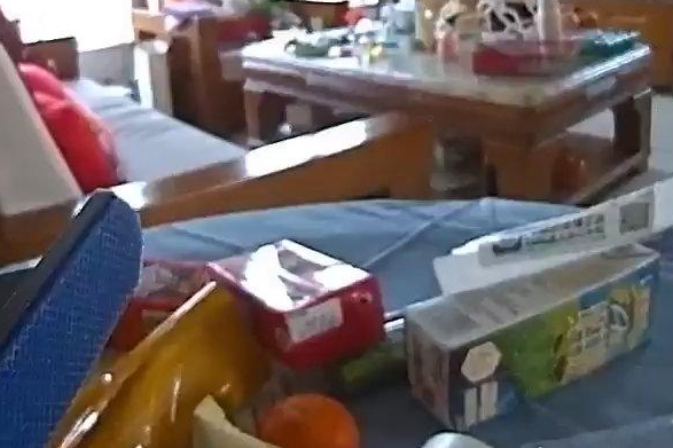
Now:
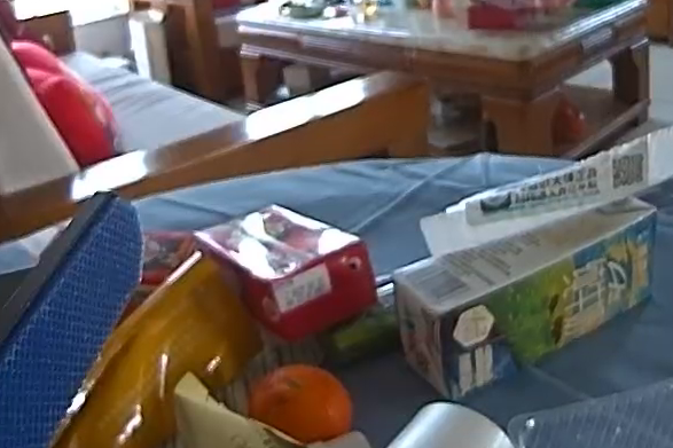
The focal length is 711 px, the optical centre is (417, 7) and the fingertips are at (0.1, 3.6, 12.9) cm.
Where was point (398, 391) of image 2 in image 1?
[402, 424]
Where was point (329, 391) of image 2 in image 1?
[338, 419]
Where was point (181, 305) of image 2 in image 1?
[194, 332]
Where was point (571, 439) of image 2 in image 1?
out of view
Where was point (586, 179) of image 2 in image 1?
[594, 224]
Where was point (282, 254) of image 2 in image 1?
[296, 287]
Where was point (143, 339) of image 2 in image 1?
[156, 364]
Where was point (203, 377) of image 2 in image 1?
[219, 402]
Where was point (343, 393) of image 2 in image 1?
[351, 422]
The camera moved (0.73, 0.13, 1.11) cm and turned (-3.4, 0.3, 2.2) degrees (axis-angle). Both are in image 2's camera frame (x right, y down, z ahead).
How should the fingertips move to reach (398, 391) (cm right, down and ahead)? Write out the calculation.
Match in image 1: (402, 424)
Lens distortion: too large to triangulate
Depth by eye ≈ 26.9 cm
Right of the camera ≈ -0.8 cm
Down from the camera ≈ 16.2 cm
Offset = (right, down, depth) − fingertips = (-0.8, 16.2, 26.9) − (0.1, 3.6, 12.9) = (-0.9, 12.6, 14.0) cm
Between the fingers? no
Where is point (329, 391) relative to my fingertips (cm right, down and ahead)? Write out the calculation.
Match in image 1: (338, 419)
Lens distortion: too large to triangulate
Depth by eye ≈ 23.0 cm
Right of the camera ≈ -3.2 cm
Down from the camera ≈ 14.0 cm
Offset = (right, down, depth) − fingertips = (-3.2, 14.0, 23.0) − (0.1, 3.6, 12.9) = (-3.3, 10.4, 10.1) cm
Between the fingers? no
